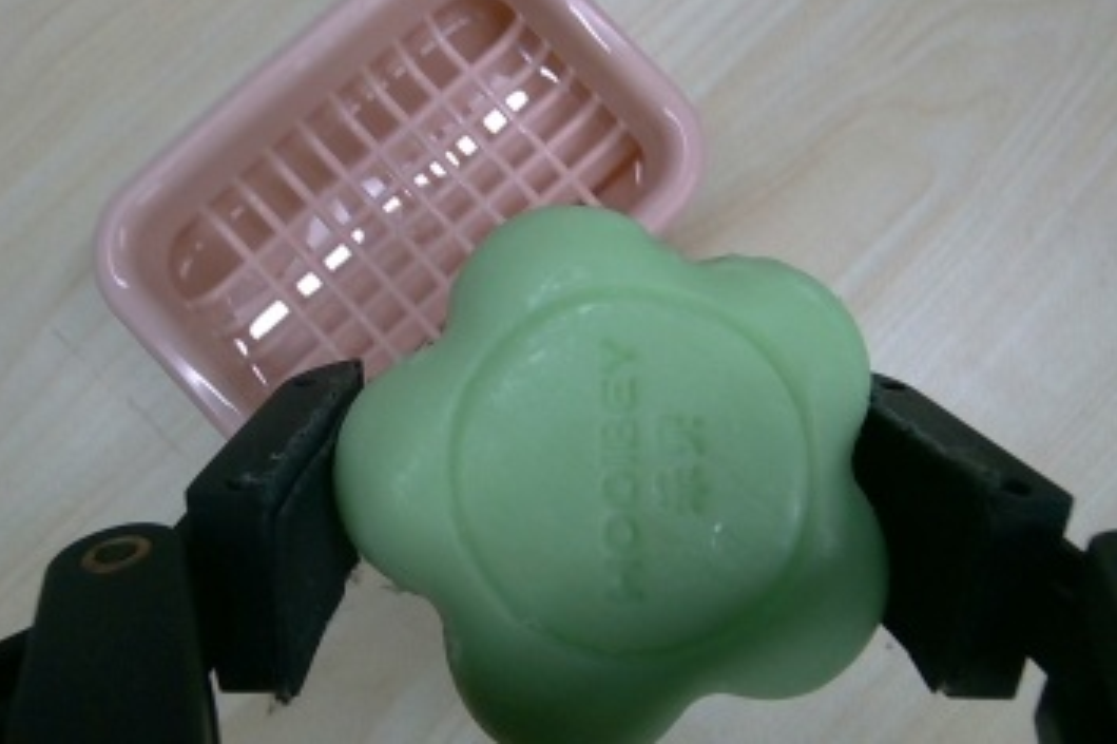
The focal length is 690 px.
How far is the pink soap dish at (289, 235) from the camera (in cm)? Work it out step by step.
Real size ≈ 12.6 cm
Edge pixels: (115, 308), (632, 46)
Size in the image = sqrt((632 - 115)^2 + (308 - 46)^2) = 580 px
Depth = focal length * real size / size in the image = 690 * 12.6 / 580 = 15.0 cm
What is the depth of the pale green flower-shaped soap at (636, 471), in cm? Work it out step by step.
Real size ≈ 5.7 cm
Edge pixels: (341, 497), (849, 453)
Size in the image = sqrt((849 - 341)^2 + (497 - 453)^2) = 510 px
Depth = focal length * real size / size in the image = 690 * 5.7 / 510 = 7.7 cm
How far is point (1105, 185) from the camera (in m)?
0.19
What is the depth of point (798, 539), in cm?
7.3
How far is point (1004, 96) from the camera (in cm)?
18.8
